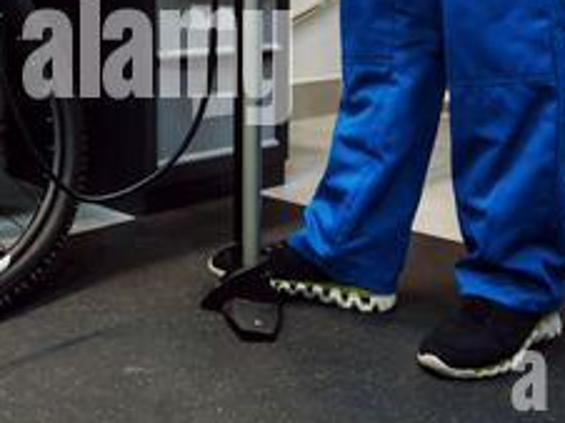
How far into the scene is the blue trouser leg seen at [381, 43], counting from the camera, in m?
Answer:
Looks like 1.584 m.
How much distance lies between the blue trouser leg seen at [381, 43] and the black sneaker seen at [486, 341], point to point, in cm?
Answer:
That's roughly 46.3 cm.
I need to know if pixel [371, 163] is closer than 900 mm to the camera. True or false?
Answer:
false
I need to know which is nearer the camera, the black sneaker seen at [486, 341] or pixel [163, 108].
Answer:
Going with the black sneaker seen at [486, 341].
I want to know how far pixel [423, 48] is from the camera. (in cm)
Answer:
It's about 156.1 cm away.
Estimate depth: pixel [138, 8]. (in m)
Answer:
It's roughly 2.114 m from the lens.
